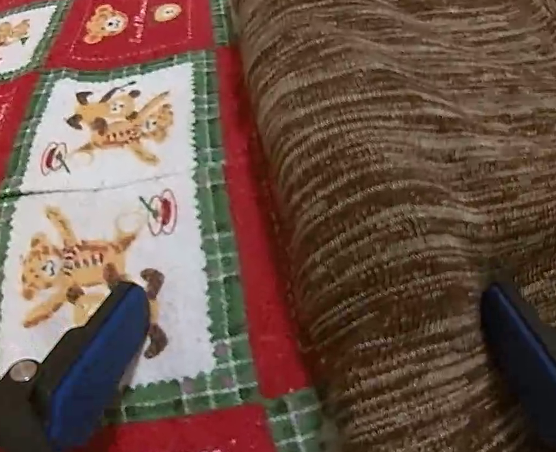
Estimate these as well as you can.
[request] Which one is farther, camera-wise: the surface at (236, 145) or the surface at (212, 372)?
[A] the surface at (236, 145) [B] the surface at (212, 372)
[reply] A
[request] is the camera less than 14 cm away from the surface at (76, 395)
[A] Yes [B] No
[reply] A
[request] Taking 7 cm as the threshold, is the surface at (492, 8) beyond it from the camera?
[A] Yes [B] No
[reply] A
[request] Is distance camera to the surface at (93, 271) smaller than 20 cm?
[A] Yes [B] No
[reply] A
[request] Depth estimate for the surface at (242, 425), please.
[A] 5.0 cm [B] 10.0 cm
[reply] B
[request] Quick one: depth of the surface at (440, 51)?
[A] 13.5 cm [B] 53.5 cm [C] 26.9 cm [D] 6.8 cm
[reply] A
